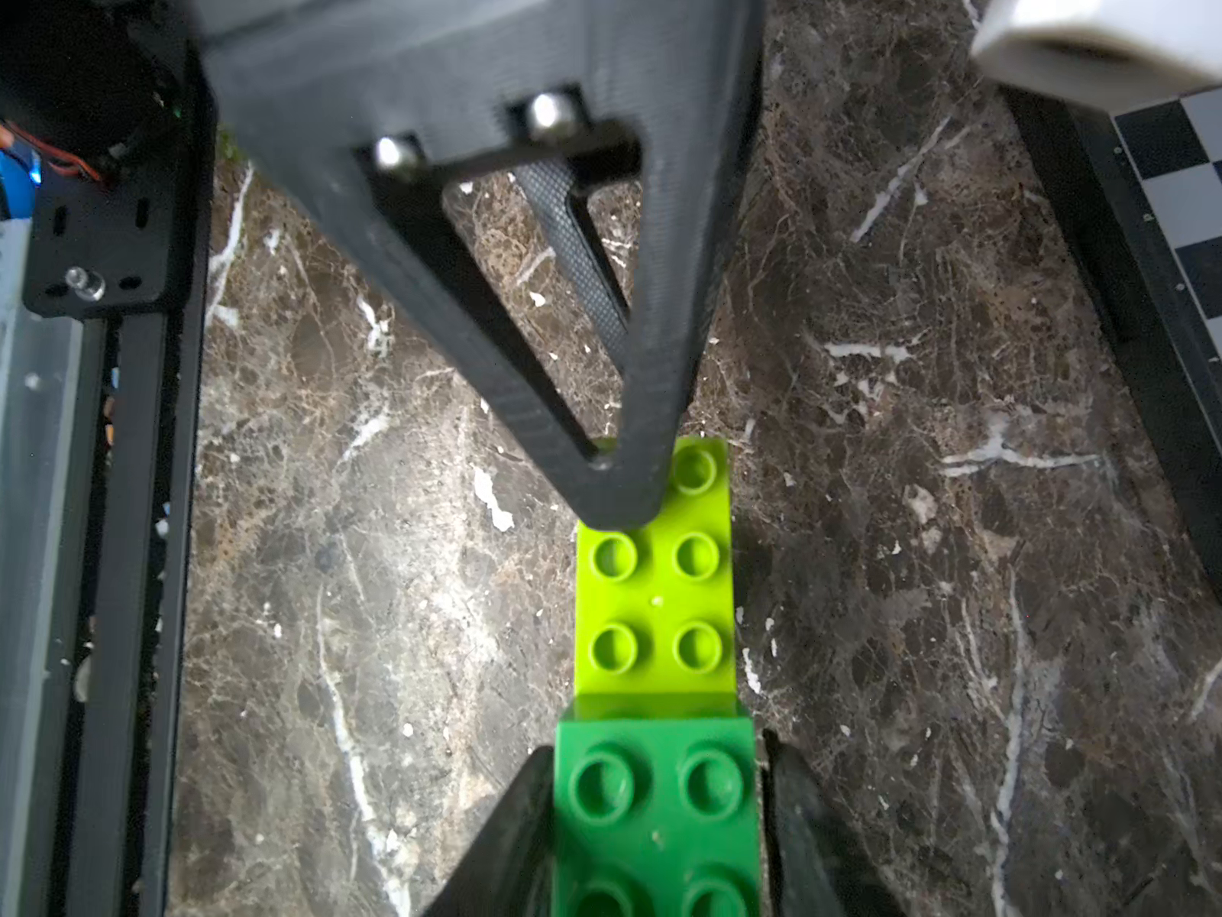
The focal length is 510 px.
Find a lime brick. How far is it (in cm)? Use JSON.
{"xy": [657, 625], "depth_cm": 9.8}
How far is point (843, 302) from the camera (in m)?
0.247
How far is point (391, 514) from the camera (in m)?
0.233
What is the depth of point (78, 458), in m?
0.240
